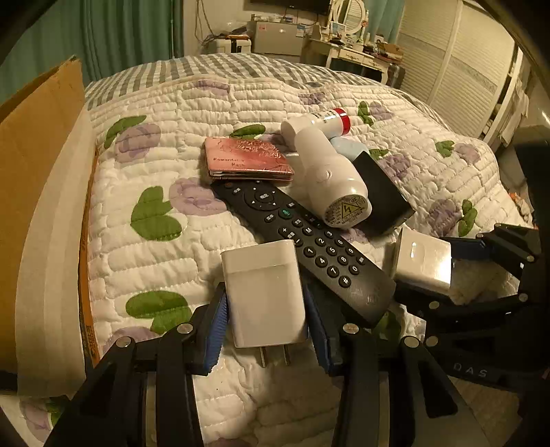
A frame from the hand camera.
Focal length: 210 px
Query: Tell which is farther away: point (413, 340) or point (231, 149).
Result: Point (231, 149)
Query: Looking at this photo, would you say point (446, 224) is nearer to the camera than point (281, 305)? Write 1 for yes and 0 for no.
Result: 0
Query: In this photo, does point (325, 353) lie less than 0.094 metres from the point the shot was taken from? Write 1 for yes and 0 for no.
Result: 1
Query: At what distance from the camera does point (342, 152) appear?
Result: ~0.190 metres
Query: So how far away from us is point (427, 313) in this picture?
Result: ~0.098 metres
